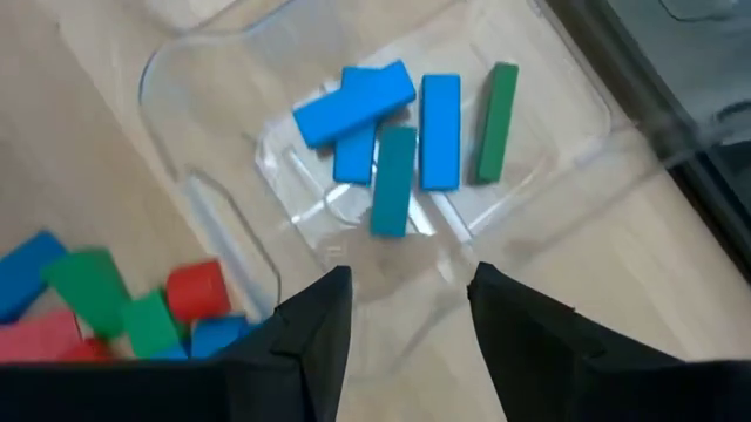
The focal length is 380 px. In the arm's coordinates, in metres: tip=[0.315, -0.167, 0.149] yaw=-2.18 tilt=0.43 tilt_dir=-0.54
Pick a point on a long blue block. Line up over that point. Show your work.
Long blue block: at (364, 101)
Going straight down, the gripper lands at: (400, 255)
Error right in the picture ≈ -0.023 m
Error up in the picture ≈ 0.097 m
Picture right, in the arm's axes = (cos(yaw), sin(yaw)) = (cos(-2.18), sin(-2.18)) = (-0.572, -0.820)
Picture up, in the arm's axes = (-sin(yaw), cos(yaw)) = (0.820, -0.572)
Move = error right * picture right + error up * picture up = -0.023 * (-0.572, -0.820) + 0.097 * (0.820, -0.572) = (0.093, -0.037) m
Target = tip + move = (0.315, -0.167) + (0.093, -0.037) = (0.408, -0.204) m
Length of the move = sqrt(0.093^2 + (-0.037)^2) = 0.100 m
Lined up before moving (within 0.02 m)? 0.100 >= 0.02, so no
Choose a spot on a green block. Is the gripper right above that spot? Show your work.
Green block: at (85, 277)
Going straight down, the gripper lands at: (400, 255)
Error right in the picture ≈ -0.207 m
Error up in the picture ≈ -0.015 m
Picture right, in the arm's axes = (cos(yaw), sin(yaw)) = (cos(-2.18), sin(-2.18)) = (-0.572, -0.820)
Picture up, in the arm's axes = (-sin(yaw), cos(yaw)) = (0.820, -0.572)
Move = error right * picture right + error up * picture up = -0.207 * (-0.572, -0.820) + (-0.015) * (0.820, -0.572) = (0.106, 0.178) m
Target = tip + move = (0.315, -0.167) + (0.106, 0.178) = (0.421, 0.011) m
Length of the move = sqrt(0.106^2 + 0.178^2) = 0.207 m
Lined up (within 0.02 m)? 0.207 >= 0.02, so no
